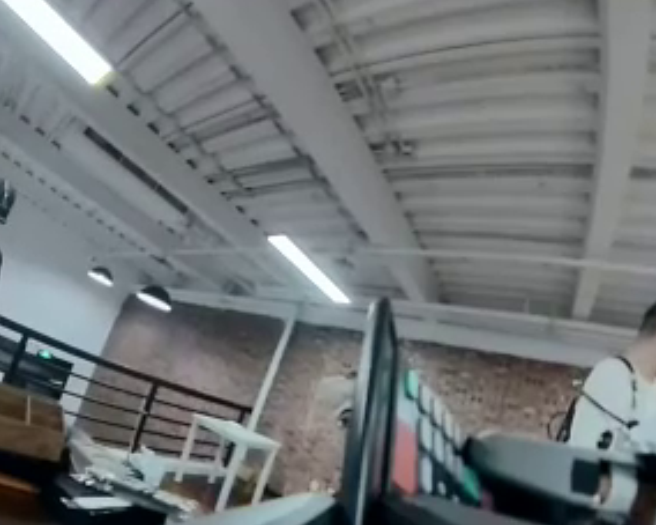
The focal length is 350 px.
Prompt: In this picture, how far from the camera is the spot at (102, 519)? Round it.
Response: ~0.5m

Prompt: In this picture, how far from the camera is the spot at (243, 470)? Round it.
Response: ~3.6m

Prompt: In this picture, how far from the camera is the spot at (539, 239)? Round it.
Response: ~2.6m

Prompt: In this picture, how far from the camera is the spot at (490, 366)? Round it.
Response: ~3.3m

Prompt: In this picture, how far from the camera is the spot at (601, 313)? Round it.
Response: ~2.9m

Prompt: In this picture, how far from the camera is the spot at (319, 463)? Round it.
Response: ~3.6m

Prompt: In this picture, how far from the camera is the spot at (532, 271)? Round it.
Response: ~3.0m

